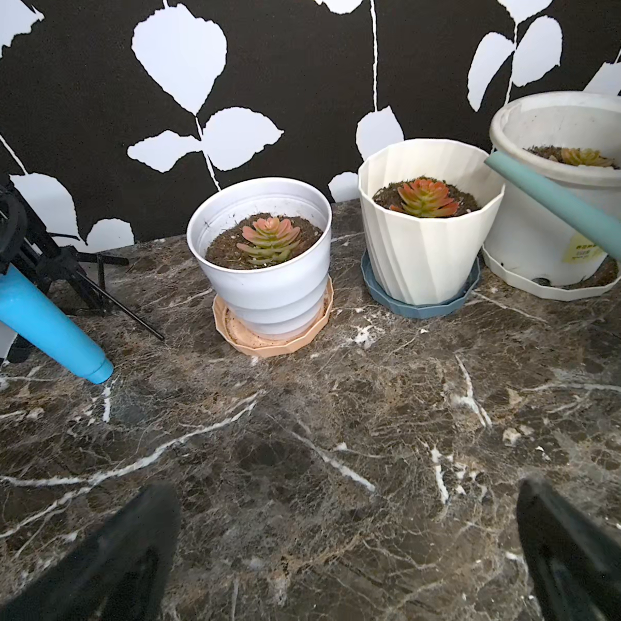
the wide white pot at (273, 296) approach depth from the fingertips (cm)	21
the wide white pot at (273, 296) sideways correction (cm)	left 6
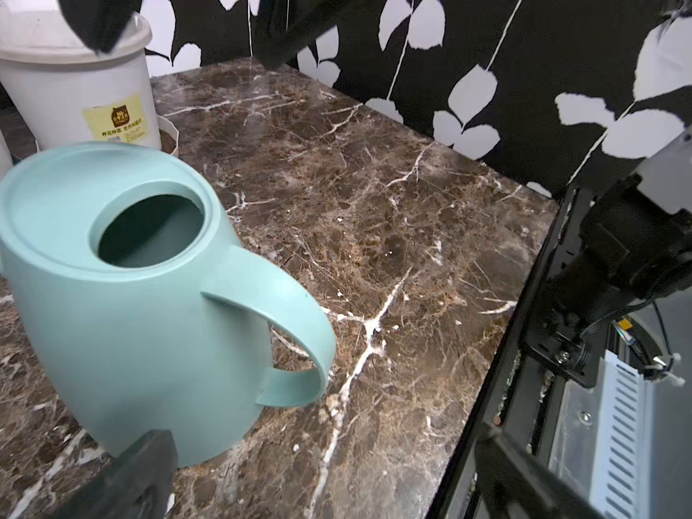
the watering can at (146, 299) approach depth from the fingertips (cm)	4
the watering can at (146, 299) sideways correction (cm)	left 7
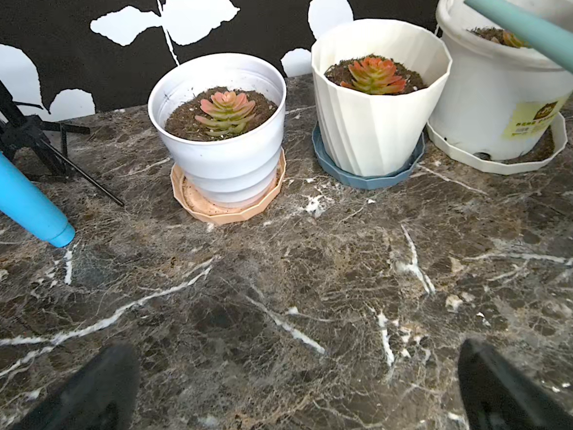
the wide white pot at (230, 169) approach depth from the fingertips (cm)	21
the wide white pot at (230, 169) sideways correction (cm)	left 6
